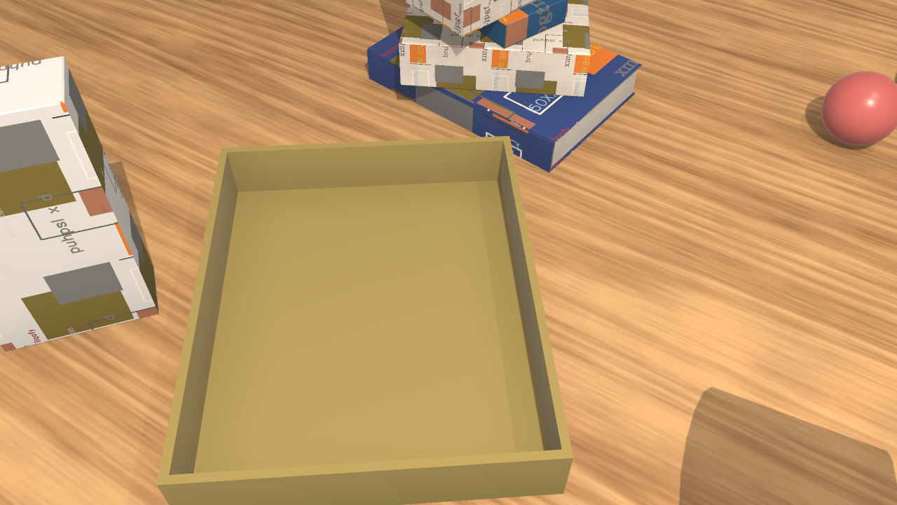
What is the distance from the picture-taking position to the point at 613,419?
442 mm

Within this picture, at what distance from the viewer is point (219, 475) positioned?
373 mm

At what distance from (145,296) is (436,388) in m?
0.190

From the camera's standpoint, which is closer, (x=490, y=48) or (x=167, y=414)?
(x=167, y=414)

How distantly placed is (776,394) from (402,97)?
370 mm

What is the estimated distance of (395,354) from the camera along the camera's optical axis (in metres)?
0.467

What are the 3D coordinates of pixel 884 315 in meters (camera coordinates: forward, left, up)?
(0.494, -0.282, -0.041)

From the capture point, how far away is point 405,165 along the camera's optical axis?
555mm

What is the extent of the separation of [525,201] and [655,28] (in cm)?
27.2

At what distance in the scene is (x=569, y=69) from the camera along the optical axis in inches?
22.81

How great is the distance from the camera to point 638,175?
582mm

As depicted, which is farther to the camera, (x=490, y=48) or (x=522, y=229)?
(x=490, y=48)

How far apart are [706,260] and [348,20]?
1.327 feet

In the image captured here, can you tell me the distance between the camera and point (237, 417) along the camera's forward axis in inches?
17.21

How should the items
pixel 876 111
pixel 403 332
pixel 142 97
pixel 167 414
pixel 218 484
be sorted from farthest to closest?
1. pixel 142 97
2. pixel 876 111
3. pixel 403 332
4. pixel 167 414
5. pixel 218 484

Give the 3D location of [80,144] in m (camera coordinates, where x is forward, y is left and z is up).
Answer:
(0.385, 0.185, 0.054)

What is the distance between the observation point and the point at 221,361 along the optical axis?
0.463 meters
